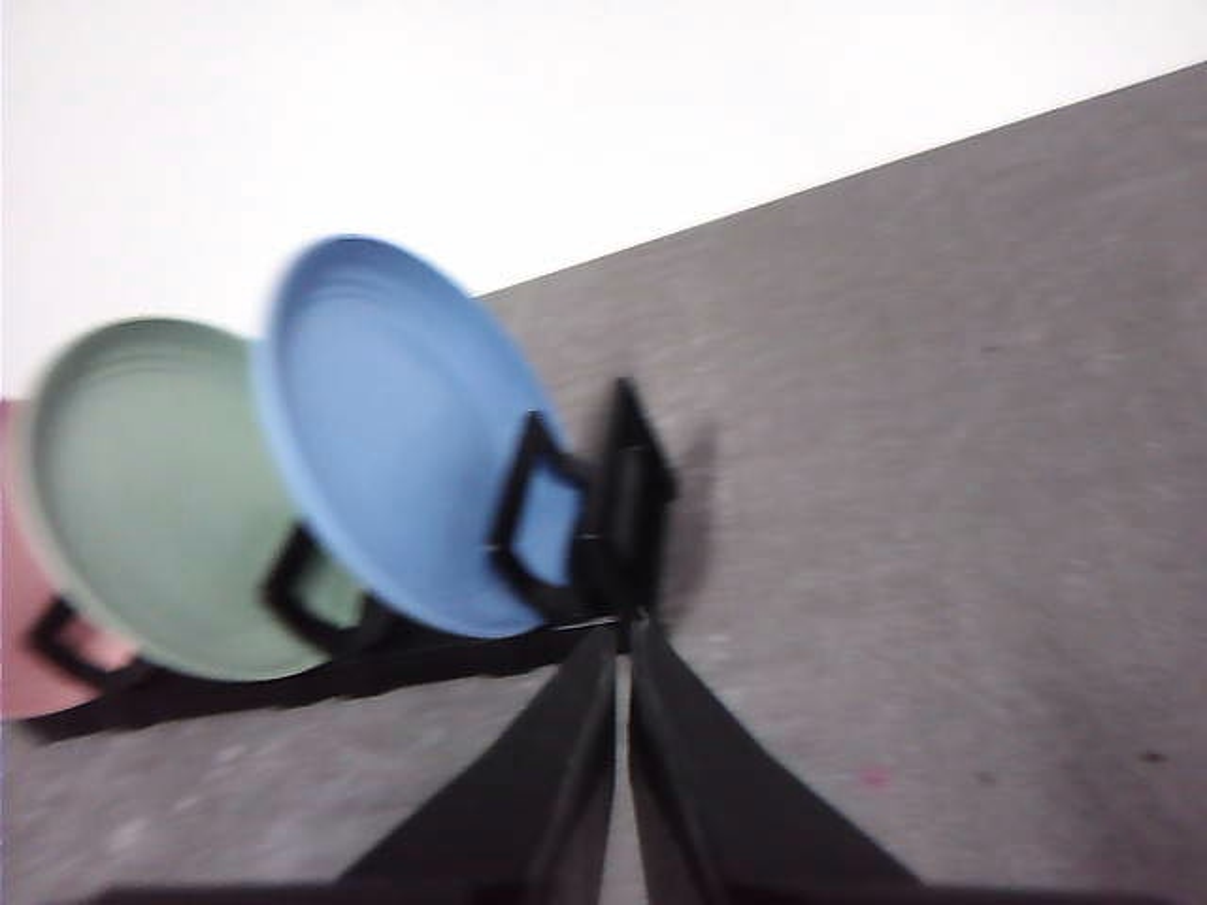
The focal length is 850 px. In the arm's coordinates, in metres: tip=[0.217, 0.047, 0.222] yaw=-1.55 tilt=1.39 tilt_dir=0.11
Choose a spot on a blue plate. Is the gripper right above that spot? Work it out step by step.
Blue plate: at (398, 425)
Spot straight below the gripper: below the picture
Gap right in the picture ≈ -0.145 m
Gap up in the picture ≈ 0.260 m
Picture right, in the arm's axes = (cos(yaw), sin(yaw)) = (cos(-1.55), sin(-1.55)) = (0.021, -1.000)
Picture up, in the arm's axes = (-sin(yaw), cos(yaw)) = (1.000, 0.021)
Move = gap right · picture right + gap up · picture up = -0.145 · (0.021, -1.000) + 0.260 · (1.000, 0.021) = (0.257, 0.150) m
New position = tip + move = (0.217, 0.047) + (0.257, 0.150) = (0.474, 0.197) m
Length of the move = √(0.257² + 0.150²) = 0.298 m
Lined up (within 0.02 m)? 0.298 ≥ 0.02, so no
